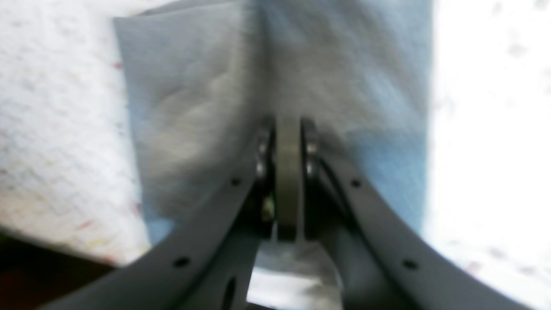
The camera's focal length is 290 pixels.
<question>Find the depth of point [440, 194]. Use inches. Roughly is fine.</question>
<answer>7in</answer>
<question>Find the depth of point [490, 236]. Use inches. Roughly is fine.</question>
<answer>7in</answer>
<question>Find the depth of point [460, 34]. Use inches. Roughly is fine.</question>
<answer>6in</answer>
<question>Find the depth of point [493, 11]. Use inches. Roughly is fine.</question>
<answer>6in</answer>
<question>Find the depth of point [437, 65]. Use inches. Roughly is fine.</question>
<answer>6in</answer>
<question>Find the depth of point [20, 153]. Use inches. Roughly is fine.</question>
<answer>14in</answer>
